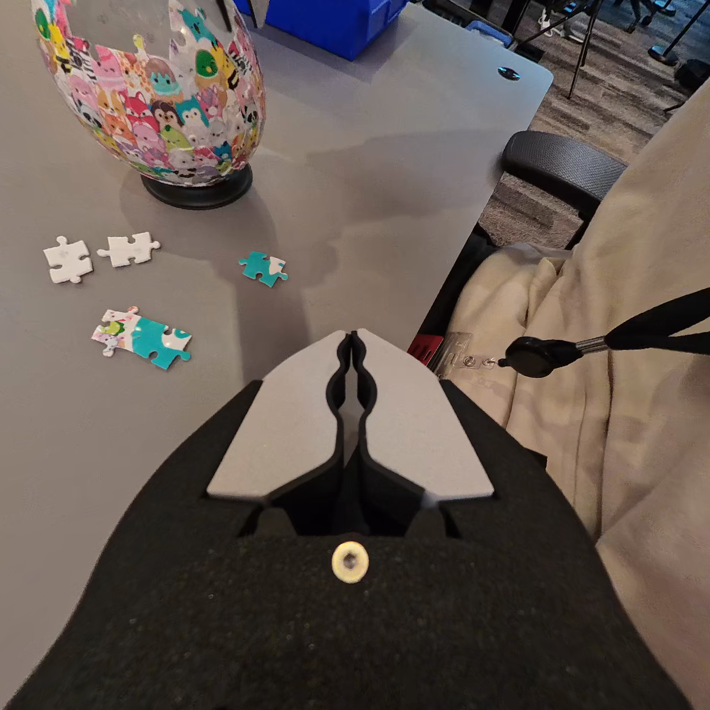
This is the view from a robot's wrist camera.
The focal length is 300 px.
Input: Compare the depth of the blue bin located at (330, 23) and the puzzle ball located at (154, 107). Which is farther?
Output: blue bin
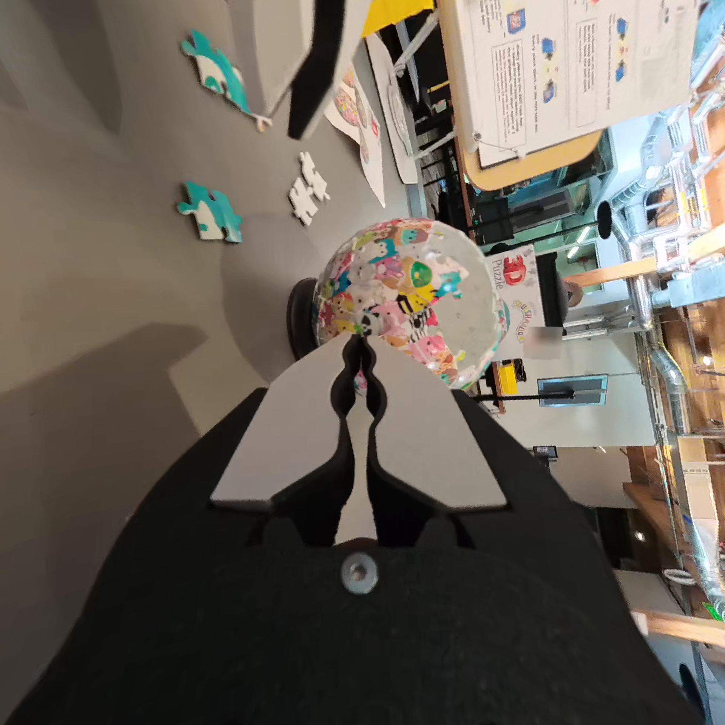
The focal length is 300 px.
Input: Compare the depth of the ball located at (408, 298) and the puzzle box located at (514, 298). Which is farther?
Output: puzzle box
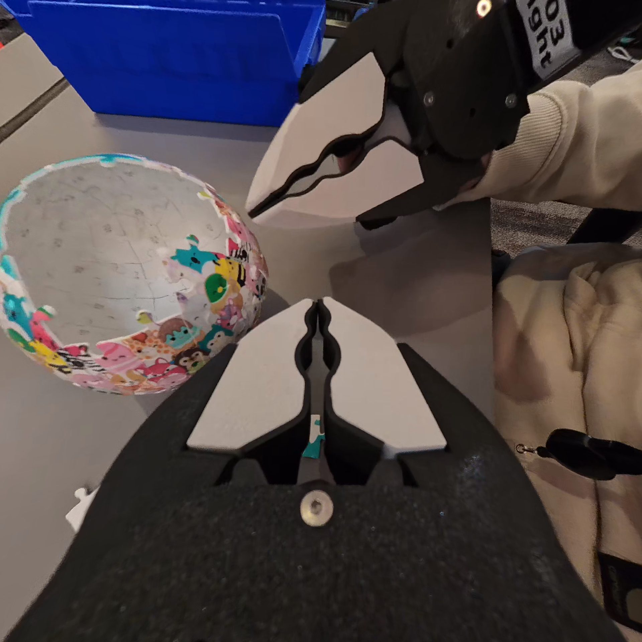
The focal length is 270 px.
Input: Compare the depth of the blue bin located at (174, 59) and the puzzle ball located at (215, 288). Which is farther?
Output: blue bin
